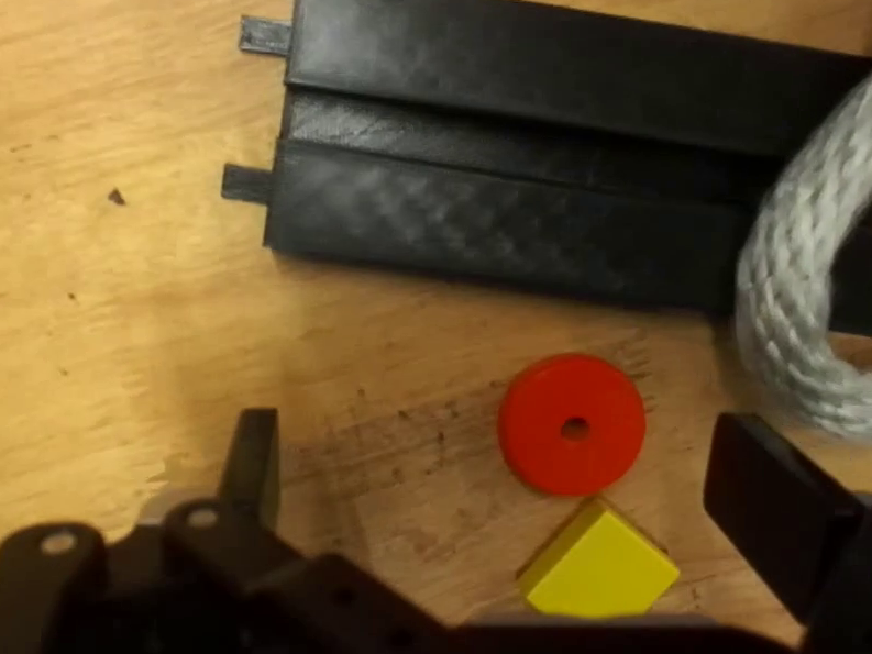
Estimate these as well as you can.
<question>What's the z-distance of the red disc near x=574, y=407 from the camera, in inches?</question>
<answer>7.9 inches.</answer>
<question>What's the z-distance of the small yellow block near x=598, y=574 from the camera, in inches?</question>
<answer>8.2 inches.</answer>
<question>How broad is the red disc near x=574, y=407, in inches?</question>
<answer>1.4 inches.</answer>
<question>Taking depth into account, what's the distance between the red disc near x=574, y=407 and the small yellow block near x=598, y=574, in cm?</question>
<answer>4.6 centimetres.</answer>
